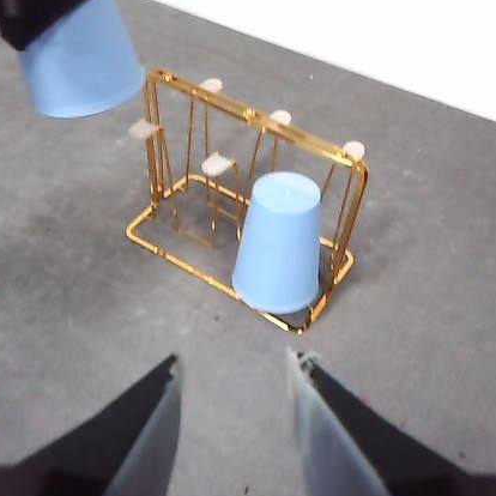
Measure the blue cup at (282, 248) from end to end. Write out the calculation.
Physical span ≈ 12.4 cm
Edges: (268, 312), (300, 175)
Span in pixels = √((300 - 268)² + (312 - 175)²) = 141 px
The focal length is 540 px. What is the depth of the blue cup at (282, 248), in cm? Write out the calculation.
Distance = focal length · physical span / span in pixels = 540 · 12.4 / 141 = 47.5 cm
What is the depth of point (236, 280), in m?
0.503
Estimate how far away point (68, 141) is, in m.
0.680
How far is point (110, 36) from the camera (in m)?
0.337
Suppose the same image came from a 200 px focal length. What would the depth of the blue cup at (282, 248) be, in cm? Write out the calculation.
Distance = focal length · physical span / span in pixels = 200 · 12.4 / 141 = 17.6 cm
